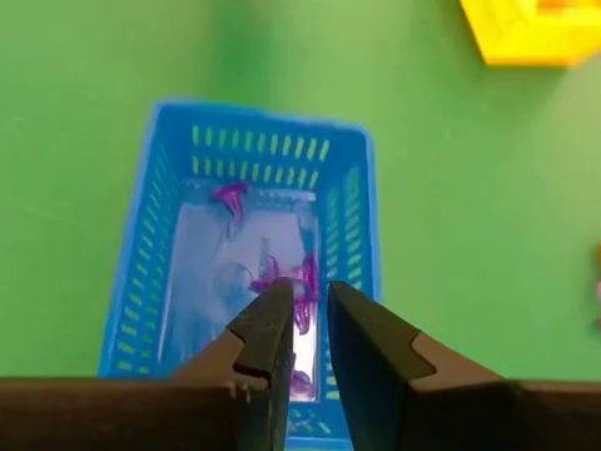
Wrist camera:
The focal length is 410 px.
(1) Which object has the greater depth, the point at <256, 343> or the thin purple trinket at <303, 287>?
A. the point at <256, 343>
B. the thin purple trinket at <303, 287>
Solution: B.
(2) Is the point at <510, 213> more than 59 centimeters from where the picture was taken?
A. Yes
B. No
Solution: B.
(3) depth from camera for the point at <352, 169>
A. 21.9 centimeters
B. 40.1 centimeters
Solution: A.
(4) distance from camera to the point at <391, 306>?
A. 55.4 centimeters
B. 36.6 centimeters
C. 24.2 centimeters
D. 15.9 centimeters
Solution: C.
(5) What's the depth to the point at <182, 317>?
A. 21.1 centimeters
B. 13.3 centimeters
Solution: A.
